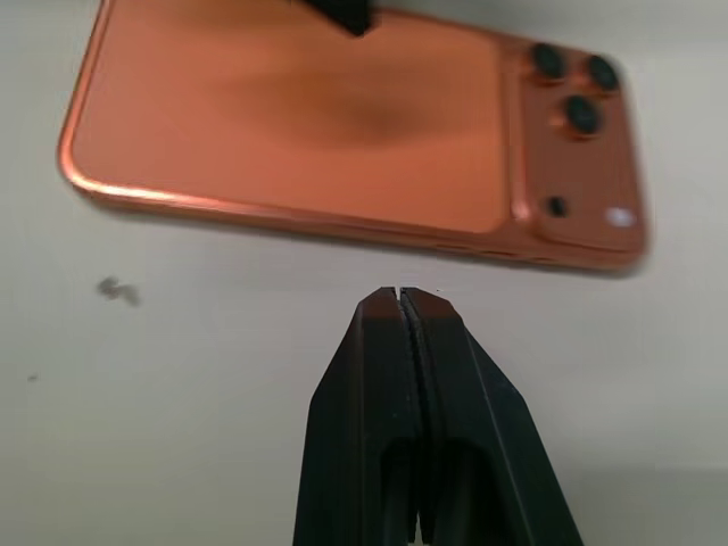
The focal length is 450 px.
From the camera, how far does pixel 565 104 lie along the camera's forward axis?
0.491ft

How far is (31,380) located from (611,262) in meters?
0.164

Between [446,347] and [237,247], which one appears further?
[237,247]

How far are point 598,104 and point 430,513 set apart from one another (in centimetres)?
15.0

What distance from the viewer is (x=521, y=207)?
13.8 cm

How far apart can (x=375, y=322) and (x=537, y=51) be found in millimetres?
127

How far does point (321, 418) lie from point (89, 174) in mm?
95

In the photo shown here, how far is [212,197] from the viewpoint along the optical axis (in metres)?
0.119

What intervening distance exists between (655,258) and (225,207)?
144mm

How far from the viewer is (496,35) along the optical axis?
158 millimetres

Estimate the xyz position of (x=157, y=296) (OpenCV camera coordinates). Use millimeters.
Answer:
(-52, 6, 115)

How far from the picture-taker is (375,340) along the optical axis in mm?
72

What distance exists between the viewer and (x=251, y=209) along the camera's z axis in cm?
12.0

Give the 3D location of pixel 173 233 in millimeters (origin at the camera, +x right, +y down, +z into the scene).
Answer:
(-50, -11, 121)

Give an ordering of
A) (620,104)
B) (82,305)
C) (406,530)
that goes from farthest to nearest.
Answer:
(620,104), (82,305), (406,530)

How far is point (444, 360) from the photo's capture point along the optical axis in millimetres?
67

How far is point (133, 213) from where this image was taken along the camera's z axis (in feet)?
0.397

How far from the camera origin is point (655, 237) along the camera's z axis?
158mm

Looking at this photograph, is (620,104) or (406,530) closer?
(406,530)

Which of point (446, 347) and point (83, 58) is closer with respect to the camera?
point (446, 347)

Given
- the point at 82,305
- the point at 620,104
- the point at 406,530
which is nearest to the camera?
the point at 406,530

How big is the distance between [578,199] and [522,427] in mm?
103

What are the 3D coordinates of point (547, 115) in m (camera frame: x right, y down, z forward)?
(0.064, -0.053, 0.150)
